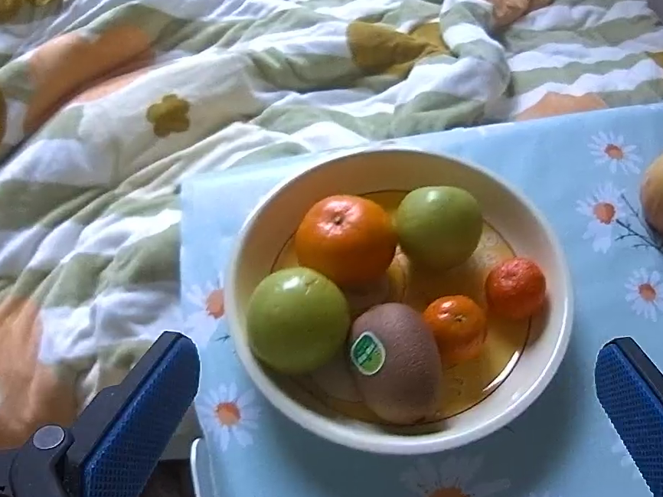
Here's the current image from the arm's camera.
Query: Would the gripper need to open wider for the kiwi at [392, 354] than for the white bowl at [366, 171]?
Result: no
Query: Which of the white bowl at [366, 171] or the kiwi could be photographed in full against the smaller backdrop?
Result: the kiwi
